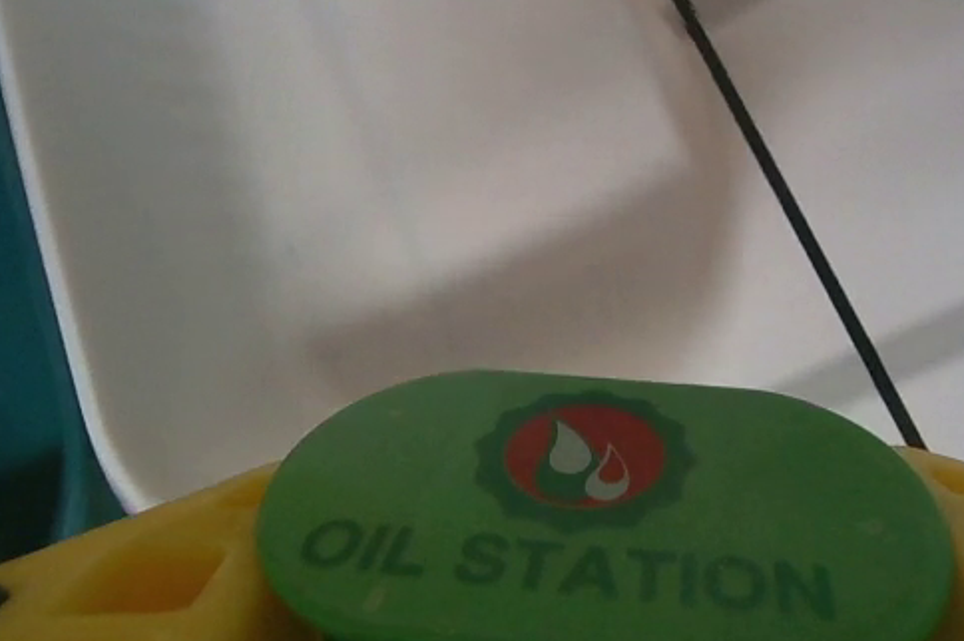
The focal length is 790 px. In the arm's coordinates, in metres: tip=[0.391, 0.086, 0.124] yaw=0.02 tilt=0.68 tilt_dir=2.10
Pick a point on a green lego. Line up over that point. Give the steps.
Green lego: at (604, 530)
Spot straight below the gripper: (600, 499)
Error right in the image ≈ 0.012 m
Error up in the image ≈ 0.005 m (measured parallel to the ground, though from here the point appears below the landing spot)
Image right, in the arm's axes = (cos(yaw), sin(yaw)) = (cos(0.02), sin(0.02)) = (1.000, 0.020)
Image up, in the arm's axes = (-sin(yaw), cos(yaw)) = (-0.020, 1.000)
Move = error right × image right + error up × image up = 0.012 × (1.000, 0.020) + 0.005 × (-0.020, 1.000) = (0.012, 0.005) m
New position = tip + move = (0.391, 0.086) + (0.012, 0.005) = (0.403, 0.091) m
Length of the move = √(0.012² + 0.005²) = 0.013 m
Lined up before moving (within 0.02 m)? 0.013 < 0.02, so yes
